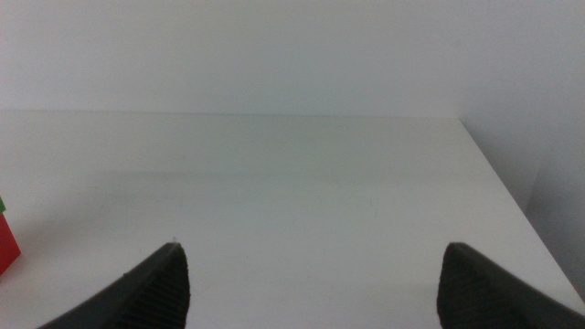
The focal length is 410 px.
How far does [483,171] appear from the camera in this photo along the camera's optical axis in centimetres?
50.5

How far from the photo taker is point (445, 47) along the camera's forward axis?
0.588 m

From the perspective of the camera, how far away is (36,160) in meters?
0.503

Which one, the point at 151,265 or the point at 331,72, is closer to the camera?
the point at 151,265

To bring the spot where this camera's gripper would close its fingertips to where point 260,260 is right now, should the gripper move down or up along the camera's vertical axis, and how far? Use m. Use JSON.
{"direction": "down", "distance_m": 0.054}

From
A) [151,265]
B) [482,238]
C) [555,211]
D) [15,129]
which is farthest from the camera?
[555,211]

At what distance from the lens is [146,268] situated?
99mm

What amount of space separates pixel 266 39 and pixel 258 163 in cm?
19.6

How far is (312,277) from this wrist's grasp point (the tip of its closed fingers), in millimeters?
240

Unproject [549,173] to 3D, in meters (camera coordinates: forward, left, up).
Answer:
(0.644, -0.398, -0.015)

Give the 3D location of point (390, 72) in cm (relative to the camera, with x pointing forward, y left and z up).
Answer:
(60.9, -14.4, 13.4)

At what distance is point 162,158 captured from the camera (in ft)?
1.688

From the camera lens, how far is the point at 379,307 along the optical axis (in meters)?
0.327

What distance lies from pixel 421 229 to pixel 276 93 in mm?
322

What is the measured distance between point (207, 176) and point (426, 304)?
0.272 meters

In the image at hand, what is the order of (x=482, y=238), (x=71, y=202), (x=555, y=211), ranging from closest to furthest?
(x=482, y=238) < (x=71, y=202) < (x=555, y=211)

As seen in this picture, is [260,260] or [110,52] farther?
[110,52]

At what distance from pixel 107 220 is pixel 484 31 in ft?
1.748

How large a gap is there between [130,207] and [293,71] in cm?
31.2

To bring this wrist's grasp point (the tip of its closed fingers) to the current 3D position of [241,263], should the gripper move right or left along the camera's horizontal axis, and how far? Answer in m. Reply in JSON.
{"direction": "left", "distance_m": 0.051}

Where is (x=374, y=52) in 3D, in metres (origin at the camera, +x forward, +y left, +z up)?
(0.596, -0.117, 0.160)

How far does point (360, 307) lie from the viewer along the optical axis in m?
0.326

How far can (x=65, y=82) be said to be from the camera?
0.640 metres

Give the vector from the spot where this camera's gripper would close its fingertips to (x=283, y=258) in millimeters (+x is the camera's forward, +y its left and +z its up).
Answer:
(250, 15, -53)

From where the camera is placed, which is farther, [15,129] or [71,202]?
[15,129]

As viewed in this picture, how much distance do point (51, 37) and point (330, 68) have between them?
40.9 cm

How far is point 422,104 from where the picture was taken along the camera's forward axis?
2.073 ft
